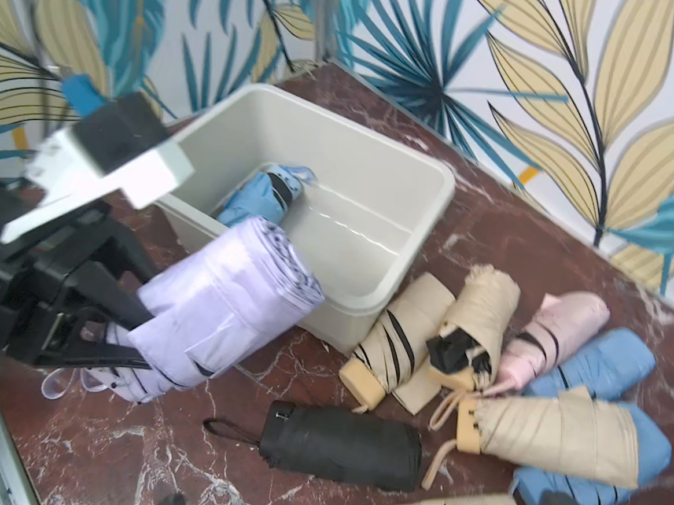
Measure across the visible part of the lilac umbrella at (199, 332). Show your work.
True size ≈ 6.8 cm
Opposite edges: (160, 273), (225, 371)
Apparent size = √((225 − 160)² + (371 − 273)²) = 118 px
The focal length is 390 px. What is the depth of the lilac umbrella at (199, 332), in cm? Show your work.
Depth = focal length × true size / apparent size = 390 × 6.8 / 118 = 22.5 cm
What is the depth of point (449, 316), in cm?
45.0
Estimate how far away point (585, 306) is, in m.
0.47
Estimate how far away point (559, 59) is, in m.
0.54
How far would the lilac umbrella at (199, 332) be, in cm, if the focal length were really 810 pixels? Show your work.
Depth = focal length × true size / apparent size = 810 × 6.8 / 118 = 46.7 cm
